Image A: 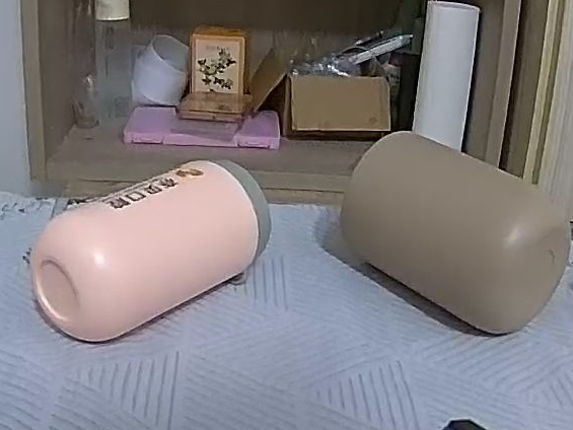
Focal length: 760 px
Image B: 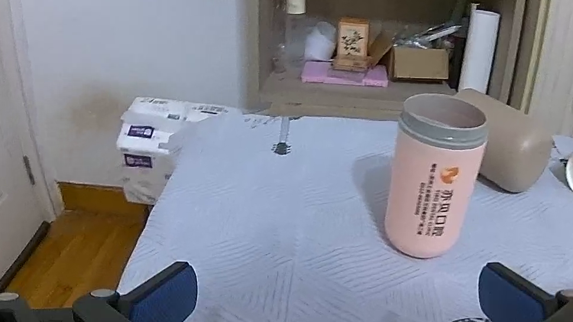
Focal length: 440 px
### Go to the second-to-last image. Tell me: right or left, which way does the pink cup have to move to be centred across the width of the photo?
right

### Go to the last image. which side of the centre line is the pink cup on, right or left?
right

